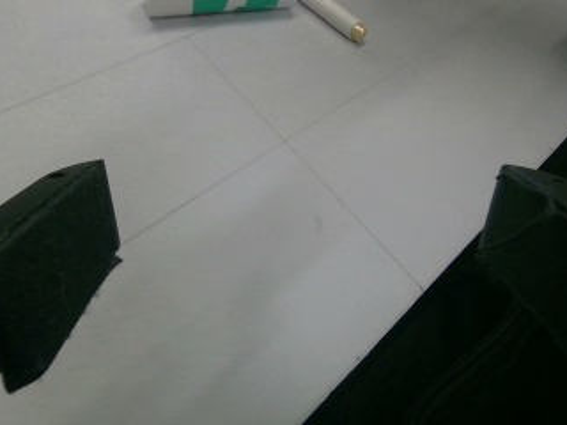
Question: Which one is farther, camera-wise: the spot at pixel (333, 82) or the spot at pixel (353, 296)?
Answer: spot at pixel (333, 82)

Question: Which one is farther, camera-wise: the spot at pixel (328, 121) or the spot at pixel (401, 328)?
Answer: spot at pixel (328, 121)

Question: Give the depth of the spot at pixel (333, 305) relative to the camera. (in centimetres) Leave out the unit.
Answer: 18

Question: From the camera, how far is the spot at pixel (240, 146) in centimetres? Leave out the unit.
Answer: 21

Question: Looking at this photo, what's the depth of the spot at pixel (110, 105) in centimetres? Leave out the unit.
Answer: 20

